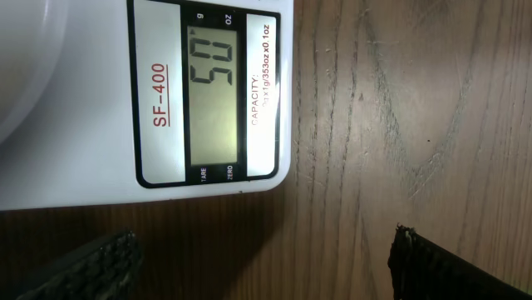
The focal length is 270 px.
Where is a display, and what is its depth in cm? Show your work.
Location: (213, 82)
Endpoints: (211, 29), (213, 163)
Apparent size = √((213 - 211)² + (163 - 29)²) = 134 px
True size ≈ 5.1 cm
Depth = focal length · true size / apparent size = 270 · 5.1 / 134 = 10.3 cm
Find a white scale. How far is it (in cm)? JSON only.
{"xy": [155, 84], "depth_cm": 9.7}
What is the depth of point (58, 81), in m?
0.09
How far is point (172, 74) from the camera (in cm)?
9.9
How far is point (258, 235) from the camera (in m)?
0.14
